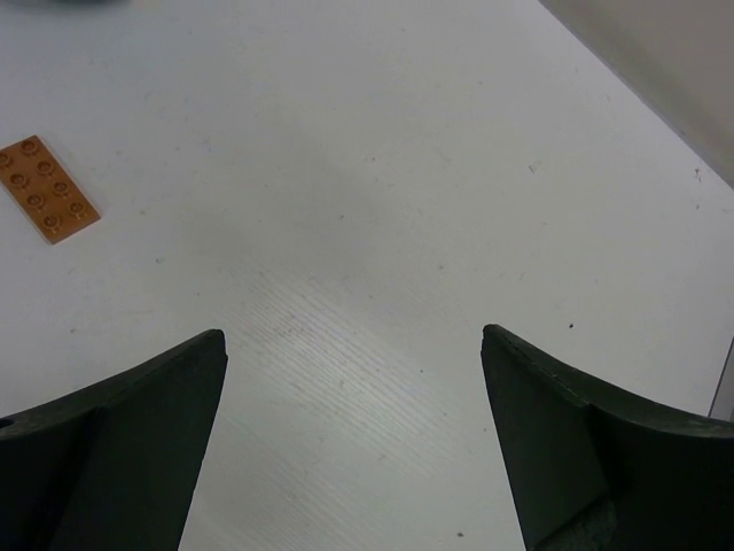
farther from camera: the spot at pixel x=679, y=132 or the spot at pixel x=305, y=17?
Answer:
the spot at pixel x=679, y=132
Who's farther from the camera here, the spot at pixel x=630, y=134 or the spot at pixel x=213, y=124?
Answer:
the spot at pixel x=630, y=134
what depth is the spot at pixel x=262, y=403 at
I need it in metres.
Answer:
around 0.290 m
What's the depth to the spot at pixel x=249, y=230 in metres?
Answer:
around 0.315 m
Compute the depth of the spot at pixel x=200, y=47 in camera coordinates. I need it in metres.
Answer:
around 0.338 m
